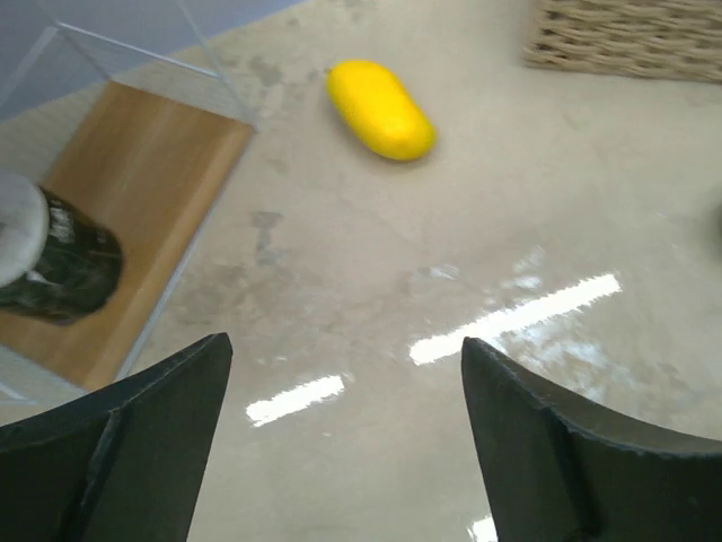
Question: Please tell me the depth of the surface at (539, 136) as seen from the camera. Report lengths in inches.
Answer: The depth is 16.1 inches.

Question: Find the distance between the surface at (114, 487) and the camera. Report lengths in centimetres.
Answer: Its depth is about 8.1 centimetres.

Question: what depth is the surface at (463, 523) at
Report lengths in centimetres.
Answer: It's roughly 32.7 centimetres from the lens.

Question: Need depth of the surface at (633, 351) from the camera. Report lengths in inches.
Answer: About 13.6 inches from the camera.

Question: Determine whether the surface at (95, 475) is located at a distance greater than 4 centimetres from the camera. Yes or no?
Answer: yes

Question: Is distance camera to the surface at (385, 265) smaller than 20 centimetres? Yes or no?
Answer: no

